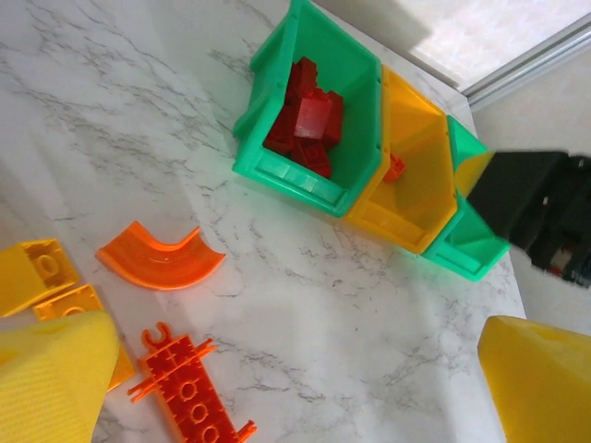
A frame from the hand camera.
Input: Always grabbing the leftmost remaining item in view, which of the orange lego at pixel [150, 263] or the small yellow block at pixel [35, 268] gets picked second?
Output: The orange lego.
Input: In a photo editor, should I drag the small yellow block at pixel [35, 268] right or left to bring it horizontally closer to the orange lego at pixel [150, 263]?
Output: Right.
